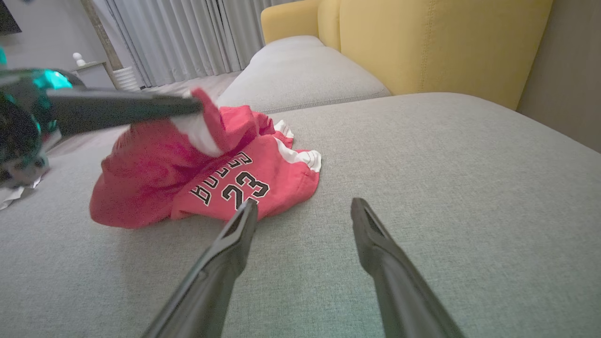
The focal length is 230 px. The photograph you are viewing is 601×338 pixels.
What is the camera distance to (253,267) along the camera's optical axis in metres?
0.186

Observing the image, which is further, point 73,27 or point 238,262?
point 73,27

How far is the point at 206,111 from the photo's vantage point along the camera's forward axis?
0.573ft

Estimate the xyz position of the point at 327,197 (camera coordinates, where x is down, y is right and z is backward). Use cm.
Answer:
(1.0, 2.6, -23.0)

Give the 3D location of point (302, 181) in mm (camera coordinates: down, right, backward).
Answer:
(-6, 1, -230)

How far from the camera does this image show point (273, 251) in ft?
0.637

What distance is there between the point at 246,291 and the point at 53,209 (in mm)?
303

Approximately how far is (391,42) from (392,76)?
94mm

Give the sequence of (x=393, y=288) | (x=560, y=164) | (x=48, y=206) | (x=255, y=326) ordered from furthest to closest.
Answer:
(x=48, y=206), (x=560, y=164), (x=255, y=326), (x=393, y=288)

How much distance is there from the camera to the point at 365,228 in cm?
8.8

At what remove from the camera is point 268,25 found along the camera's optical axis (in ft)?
7.988

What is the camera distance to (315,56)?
42.09 inches

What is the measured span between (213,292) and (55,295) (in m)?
0.235

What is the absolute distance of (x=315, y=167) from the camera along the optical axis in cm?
26.4

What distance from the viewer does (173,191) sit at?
8.44 inches

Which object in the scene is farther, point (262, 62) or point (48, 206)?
point (262, 62)

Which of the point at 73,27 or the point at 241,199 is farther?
the point at 73,27

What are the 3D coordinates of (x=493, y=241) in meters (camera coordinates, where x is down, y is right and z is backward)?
(0.041, 0.149, -0.175)

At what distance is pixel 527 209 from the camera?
192 mm

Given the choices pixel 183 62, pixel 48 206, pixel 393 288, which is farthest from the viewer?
pixel 183 62

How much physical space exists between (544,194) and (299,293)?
0.236 meters

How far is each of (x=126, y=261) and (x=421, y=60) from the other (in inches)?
27.08

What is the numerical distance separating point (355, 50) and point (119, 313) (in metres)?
1.249
